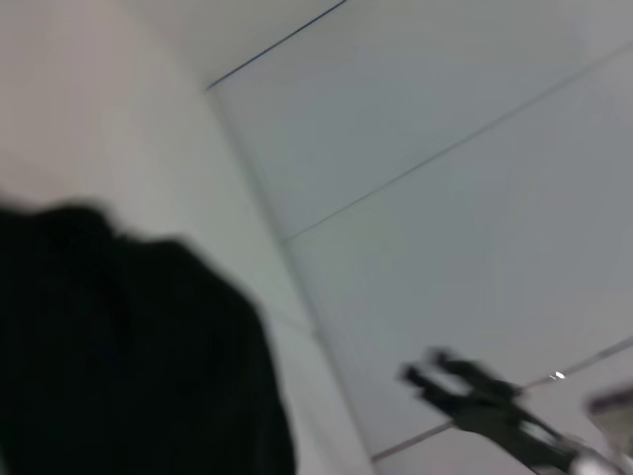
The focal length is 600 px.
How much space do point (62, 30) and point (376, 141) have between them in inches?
23.25

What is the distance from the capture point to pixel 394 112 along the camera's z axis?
3.471 feet

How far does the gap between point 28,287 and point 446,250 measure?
0.724m

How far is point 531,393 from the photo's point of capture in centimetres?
84.7

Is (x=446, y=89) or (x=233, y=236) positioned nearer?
(x=233, y=236)

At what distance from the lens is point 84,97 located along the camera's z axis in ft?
1.806

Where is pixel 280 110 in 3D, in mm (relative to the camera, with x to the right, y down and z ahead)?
(-56, -251, 1151)

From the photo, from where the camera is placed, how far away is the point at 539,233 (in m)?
0.915

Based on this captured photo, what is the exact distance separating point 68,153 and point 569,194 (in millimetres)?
731

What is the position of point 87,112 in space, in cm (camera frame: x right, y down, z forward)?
(-19.7, -11.5, 53.8)

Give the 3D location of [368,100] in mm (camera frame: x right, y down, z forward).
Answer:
(105, -254, 1083)

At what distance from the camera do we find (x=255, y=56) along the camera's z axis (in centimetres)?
119.4

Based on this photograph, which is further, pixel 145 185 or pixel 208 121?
pixel 208 121

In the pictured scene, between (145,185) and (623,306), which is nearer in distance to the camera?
(145,185)

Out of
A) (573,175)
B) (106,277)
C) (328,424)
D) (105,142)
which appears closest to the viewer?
(106,277)

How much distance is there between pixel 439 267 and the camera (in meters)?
0.950

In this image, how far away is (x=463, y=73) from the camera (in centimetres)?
102.6

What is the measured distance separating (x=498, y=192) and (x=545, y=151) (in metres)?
0.093

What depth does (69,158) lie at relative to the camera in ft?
1.519

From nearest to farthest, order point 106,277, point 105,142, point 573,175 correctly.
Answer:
point 106,277, point 105,142, point 573,175

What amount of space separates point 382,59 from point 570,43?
309 mm

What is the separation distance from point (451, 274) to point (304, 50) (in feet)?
1.725

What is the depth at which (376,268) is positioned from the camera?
3.244 ft
